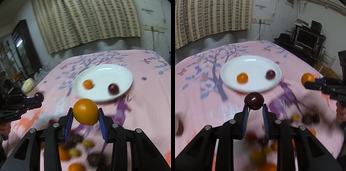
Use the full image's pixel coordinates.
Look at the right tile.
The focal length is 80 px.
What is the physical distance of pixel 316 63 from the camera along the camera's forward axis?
1.077 metres

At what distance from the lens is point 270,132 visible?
0.209 ft

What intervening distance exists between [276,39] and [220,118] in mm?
1396

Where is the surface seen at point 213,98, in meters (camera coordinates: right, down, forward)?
(-0.161, 0.045, 0.241)

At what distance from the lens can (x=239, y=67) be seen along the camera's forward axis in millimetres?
372

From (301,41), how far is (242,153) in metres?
1.714

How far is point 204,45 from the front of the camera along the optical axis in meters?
0.729

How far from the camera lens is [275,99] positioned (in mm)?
272

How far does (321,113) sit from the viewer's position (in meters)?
0.243

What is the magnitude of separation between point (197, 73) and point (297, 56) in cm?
118.4

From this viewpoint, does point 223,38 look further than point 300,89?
Yes

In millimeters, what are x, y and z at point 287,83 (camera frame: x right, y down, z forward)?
(118, -11, 342)

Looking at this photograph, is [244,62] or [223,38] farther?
[223,38]

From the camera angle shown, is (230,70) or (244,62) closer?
(230,70)

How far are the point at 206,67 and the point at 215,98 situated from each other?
0.220 metres

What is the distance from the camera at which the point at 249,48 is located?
0.562 metres

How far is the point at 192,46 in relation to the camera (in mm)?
615

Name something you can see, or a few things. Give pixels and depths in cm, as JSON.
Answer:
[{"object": "pink tablecloth", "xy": [192, 107], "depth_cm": 19.5}, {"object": "dark purple plum", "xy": [254, 101], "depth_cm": 10.6}, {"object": "white plate", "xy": [250, 61], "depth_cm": 41.0}]
